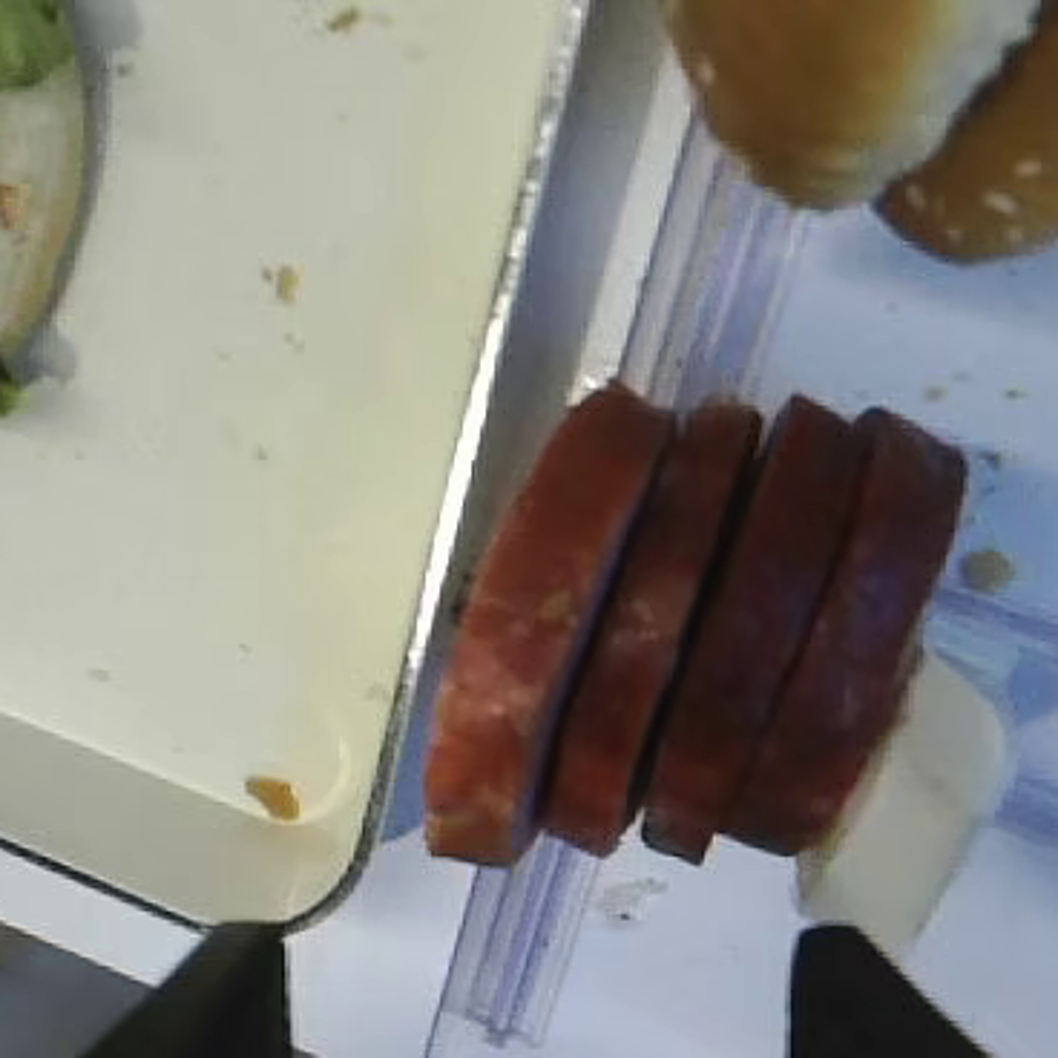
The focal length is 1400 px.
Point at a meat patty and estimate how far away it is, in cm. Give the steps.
Location: (550, 562)
Edges: (452, 856), (616, 386)
Apparent size = sqrt((616 - 452)^2 + (856 - 386)^2) = 498 px
Actual size ≈ 6.1 cm
Depth = focal length * actual size / apparent size = 1400 * 6.1 / 498 = 17.1 cm
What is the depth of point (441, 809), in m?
0.165
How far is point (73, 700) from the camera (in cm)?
26.5
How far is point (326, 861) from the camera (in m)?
0.247
